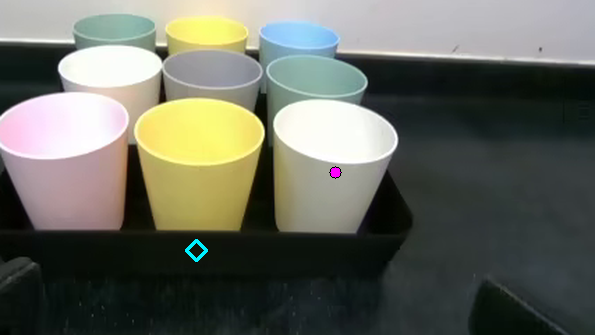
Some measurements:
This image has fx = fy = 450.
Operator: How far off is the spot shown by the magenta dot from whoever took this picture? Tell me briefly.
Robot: Looks like 25.6 centimeters.
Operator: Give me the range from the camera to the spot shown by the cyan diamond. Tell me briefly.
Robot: 26.3 centimeters, roughly.
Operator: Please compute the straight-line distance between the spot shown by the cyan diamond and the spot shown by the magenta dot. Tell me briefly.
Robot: roughly 9.3 centimeters
